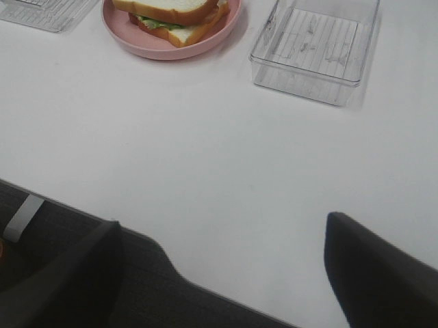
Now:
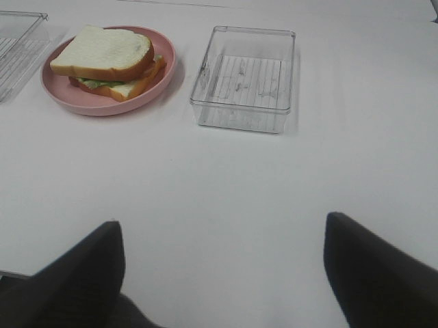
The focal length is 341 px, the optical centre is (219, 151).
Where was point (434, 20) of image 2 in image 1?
out of view
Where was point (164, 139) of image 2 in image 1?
[216, 94]
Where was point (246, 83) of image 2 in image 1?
[314, 44]
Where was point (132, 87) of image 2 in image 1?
[191, 33]
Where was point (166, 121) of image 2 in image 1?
[221, 75]
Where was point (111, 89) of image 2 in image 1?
[170, 32]
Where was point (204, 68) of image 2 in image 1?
[270, 21]
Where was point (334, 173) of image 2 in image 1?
[394, 161]
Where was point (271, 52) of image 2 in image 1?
[349, 11]
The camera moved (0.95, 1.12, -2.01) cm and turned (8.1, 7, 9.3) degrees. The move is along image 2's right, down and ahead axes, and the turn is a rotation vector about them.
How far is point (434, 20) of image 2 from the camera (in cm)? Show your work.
Same point in image 1: out of view, so can't triangulate
Depth by eye ≈ 65.0 cm
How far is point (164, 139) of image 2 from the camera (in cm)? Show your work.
Same point in image 1: (216, 94)
Lens distortion: small
Corrected for the turn = (216, 94) rotated by (-8.1, -7, -9.3) degrees = (169, 147)
Parallax in y = 147 - 139 = 8 px, too small to triangulate
Depth by eye ≈ 47.2 cm
